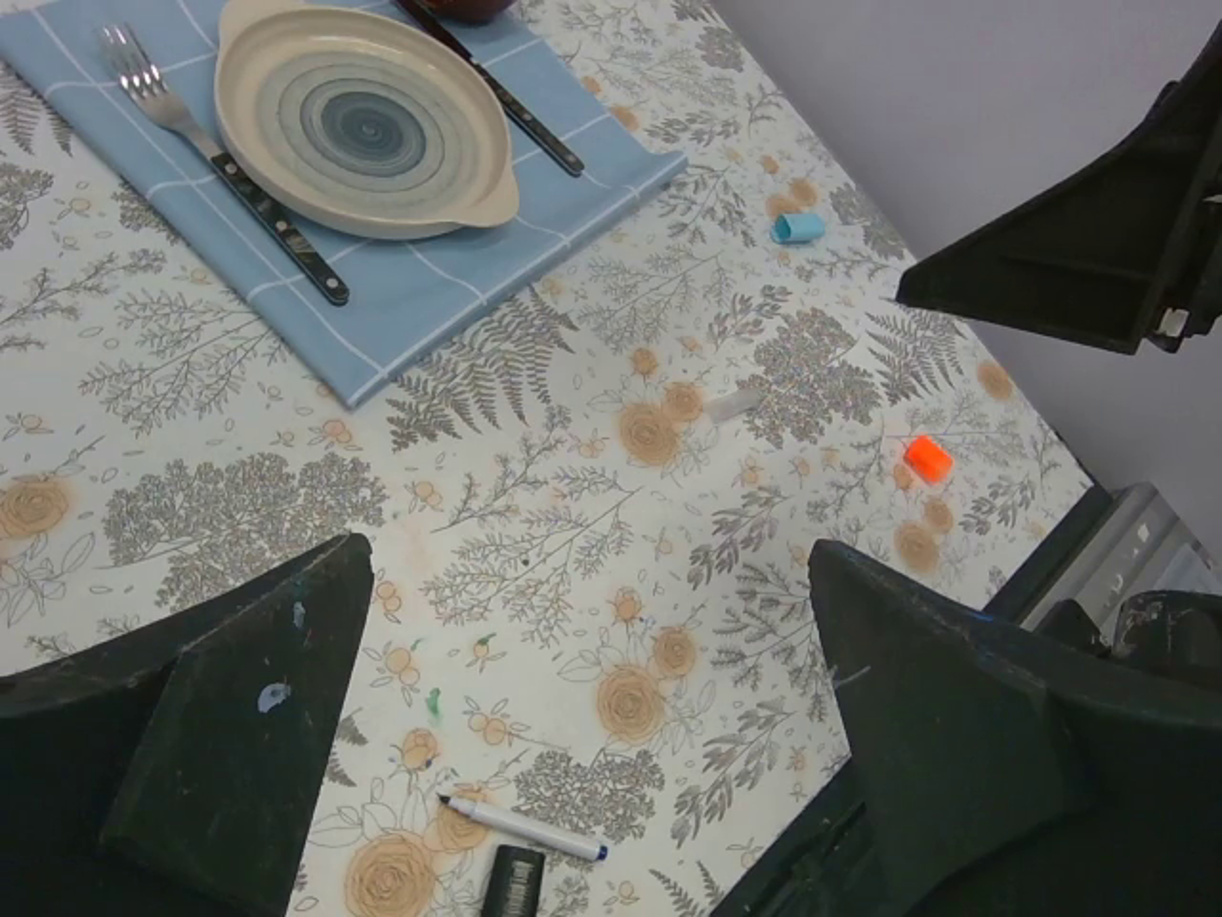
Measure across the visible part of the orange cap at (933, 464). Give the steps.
True size ~ 3.7 cm
Edges: (912, 443), (946, 476)
Apparent size = sqrt((946 - 912)**2 + (476 - 443)**2) = 47 px
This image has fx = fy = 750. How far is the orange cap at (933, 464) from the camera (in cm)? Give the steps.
Depth = focal length * true size / apparent size = 750 * 3.7 / 47 = 59.0 cm
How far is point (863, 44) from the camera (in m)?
0.690
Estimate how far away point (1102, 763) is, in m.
0.064
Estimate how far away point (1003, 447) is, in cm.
62.5
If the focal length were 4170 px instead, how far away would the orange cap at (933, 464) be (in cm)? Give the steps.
Depth = focal length * true size / apparent size = 4170 * 3.7 / 47 = 328.3 cm
